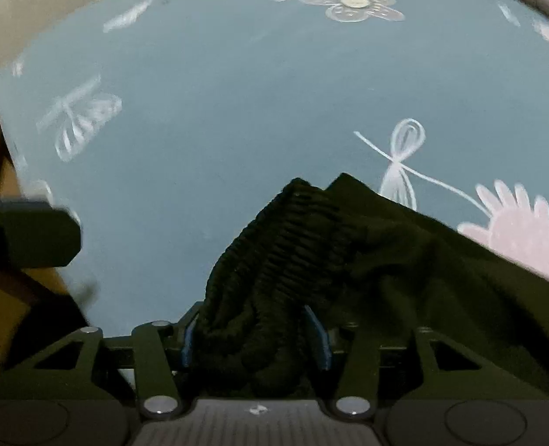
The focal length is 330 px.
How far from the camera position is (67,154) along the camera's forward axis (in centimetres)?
33.0

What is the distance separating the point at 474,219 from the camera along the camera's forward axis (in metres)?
0.231

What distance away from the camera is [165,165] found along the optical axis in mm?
293

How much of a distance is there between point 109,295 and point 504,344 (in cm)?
27.5

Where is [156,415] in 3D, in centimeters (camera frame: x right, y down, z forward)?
(-2.3, 3.7, 5.3)

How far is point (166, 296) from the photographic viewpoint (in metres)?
0.226

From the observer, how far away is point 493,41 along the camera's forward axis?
0.384 meters

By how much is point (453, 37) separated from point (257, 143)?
1.224ft

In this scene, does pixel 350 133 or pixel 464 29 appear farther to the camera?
pixel 464 29

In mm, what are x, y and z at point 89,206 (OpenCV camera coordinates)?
(-178, -18, 281)

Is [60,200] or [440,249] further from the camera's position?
[60,200]

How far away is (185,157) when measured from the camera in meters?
0.294

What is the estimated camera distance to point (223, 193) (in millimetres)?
267

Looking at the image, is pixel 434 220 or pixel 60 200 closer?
pixel 434 220

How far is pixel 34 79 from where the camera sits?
485 millimetres

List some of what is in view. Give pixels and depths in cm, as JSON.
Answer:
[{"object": "black garment", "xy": [422, 258], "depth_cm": 15.8}]

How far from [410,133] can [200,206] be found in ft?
0.664

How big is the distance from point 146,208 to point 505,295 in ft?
0.903
